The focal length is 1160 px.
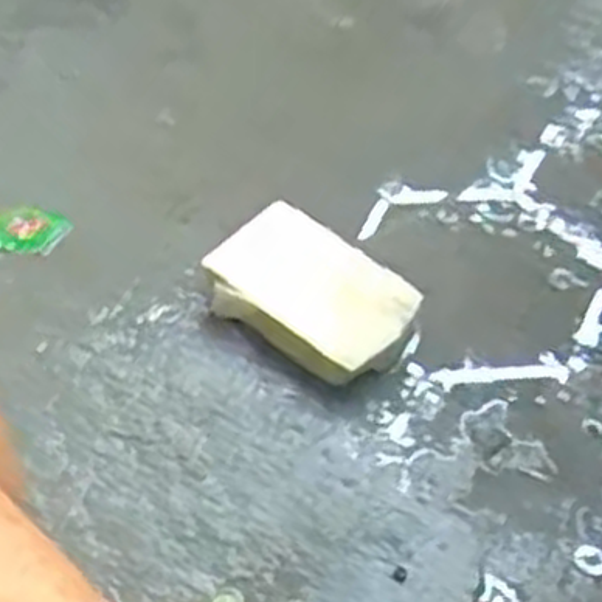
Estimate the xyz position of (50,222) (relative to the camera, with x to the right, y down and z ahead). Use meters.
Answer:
(-0.186, -0.058, 0.859)

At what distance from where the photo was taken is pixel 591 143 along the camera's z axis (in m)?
0.928

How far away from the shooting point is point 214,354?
0.792 metres

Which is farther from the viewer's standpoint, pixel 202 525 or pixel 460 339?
pixel 460 339

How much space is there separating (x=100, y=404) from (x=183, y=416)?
5.7 cm

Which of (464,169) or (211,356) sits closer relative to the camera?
(211,356)

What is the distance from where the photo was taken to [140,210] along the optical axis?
93.1cm

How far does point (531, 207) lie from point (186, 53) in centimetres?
39.9

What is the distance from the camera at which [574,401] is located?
77.2 centimetres

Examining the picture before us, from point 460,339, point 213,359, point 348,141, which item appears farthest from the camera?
point 348,141

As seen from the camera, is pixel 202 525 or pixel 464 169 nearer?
pixel 202 525

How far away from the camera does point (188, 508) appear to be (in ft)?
2.328

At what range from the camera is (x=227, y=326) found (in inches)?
31.52

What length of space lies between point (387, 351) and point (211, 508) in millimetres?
154

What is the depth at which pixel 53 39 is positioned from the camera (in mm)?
1115

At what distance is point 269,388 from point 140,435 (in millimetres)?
92

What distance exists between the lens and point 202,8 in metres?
1.167

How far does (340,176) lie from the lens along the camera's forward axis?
3.459ft

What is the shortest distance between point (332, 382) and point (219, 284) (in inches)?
4.08

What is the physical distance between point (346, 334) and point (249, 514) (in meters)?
0.139

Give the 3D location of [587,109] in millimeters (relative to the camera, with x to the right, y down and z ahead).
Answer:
(224, -149, 952)

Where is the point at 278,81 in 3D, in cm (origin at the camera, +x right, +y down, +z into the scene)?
(-2.2, -19.8, 108.1)

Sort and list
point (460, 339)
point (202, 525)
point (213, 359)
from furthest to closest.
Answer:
point (460, 339) → point (213, 359) → point (202, 525)
